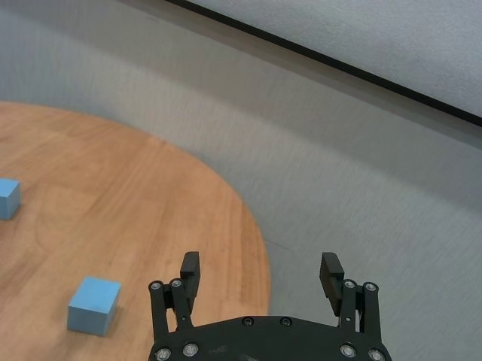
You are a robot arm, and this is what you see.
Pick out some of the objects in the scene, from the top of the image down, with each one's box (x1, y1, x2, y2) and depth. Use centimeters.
1. blue cube: [0, 178, 20, 220], 30.1 cm
2. blue cube: [67, 277, 120, 336], 22.7 cm

